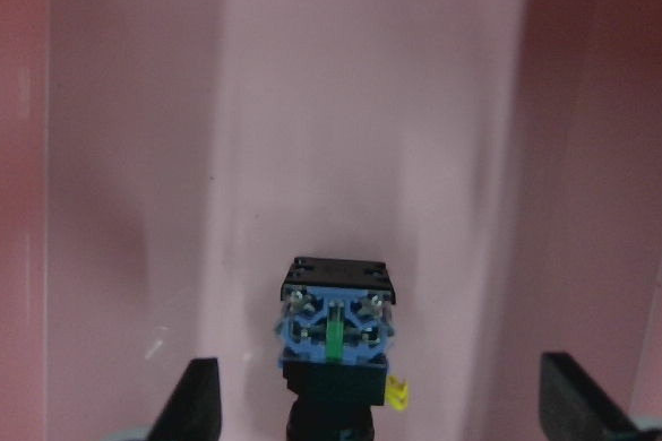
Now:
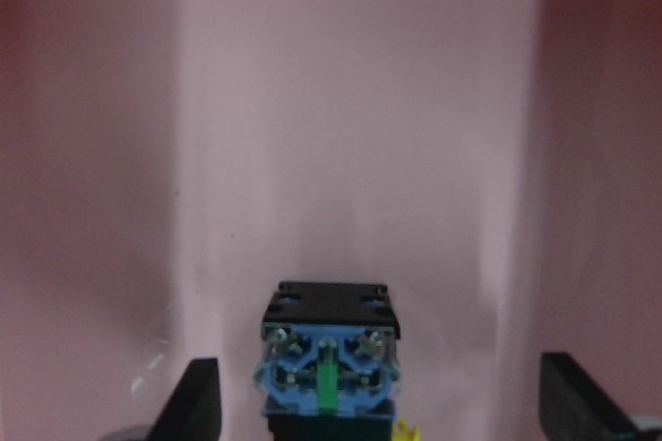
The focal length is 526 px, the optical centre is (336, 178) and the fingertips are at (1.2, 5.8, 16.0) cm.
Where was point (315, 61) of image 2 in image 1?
[335, 71]
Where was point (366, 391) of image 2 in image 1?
[366, 345]
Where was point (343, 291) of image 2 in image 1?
[349, 265]
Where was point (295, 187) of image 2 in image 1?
[313, 176]
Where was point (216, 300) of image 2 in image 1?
[240, 271]
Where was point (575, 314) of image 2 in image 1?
[544, 295]
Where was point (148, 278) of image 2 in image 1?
[181, 252]
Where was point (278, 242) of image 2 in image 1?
[296, 223]
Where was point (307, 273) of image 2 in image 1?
[318, 250]
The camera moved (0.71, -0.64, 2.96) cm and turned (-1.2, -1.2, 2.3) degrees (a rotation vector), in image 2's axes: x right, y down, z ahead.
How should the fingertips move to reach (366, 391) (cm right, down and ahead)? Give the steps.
Same point in image 1: (366, 345)
Lens distortion: small
With the camera's turn undone = (366, 345) rotated by (1.2, 1.2, -2.3) degrees = (383, 332)
Parallax in y = 332 - 391 = -59 px
Pixels from centre = 332 - 178 = 154 px
Depth = (focal length * move down - pixels from centre * move ahead) / parallax = (526 * (-0.64) - 154 * 2.96) / (-59) = (-336.64 - 455.84) / (-59) = -792.48 / (-59) = 13.4 cm
Right of the camera = (x - centre x) * depth / focal length = (366 - 336) * 13.4 / 526 = 0.8 cm
Down from the camera = (y - centre y) * depth / focal length = (391 - 178) * 13.4 / 526 = 5.4 cm
From the fingertips = (right, down, depth) - fingertips = (0.8, 5.4, 13.4) - (1.2, 5.8, 16.0) = (-0.4, -0.4, -2.6) cm
Would the fingertips close on that exact spot? maybe
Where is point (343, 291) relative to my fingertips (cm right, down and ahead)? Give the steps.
Same point in image 1: (349, 265)
Lens distortion: small
With the camera's turn undone = (349, 265) rotated by (1.2, 1.2, -2.3) degrees = (363, 253)
Parallax in y = 253 - 291 = -38 px
Pixels from centre = 253 - 178 = 75 px
Depth = (focal length * move down - pixels from centre * move ahead) / parallax = (526 * (-0.64) - 75 * 2.96) / (-38) = (-336.64 - 222) / (-38) = -558.64 / (-38) = 14.7 cm
Right of the camera = (x - centre x) * depth / focal length = (343 - 336) * 14.7 / 526 = 0.2 cm
Down from the camera = (y - centre y) * depth / focal length = (291 - 178) * 14.7 / 526 = 3.2 cm
From the fingertips = (right, down, depth) - fingertips = (0.2, 3.2, 14.7) - (1.2, 5.8, 16.0) = (-1.0, -2.6, -1.3) cm
Would the fingertips close on that exact spot? no
